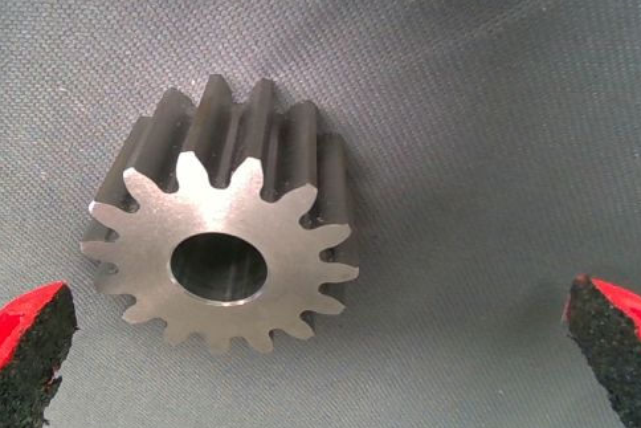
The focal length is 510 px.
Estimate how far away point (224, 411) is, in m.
0.141
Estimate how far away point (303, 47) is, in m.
0.081
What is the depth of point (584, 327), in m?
0.091
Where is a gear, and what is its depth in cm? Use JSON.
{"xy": [219, 210], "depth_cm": 7.0}
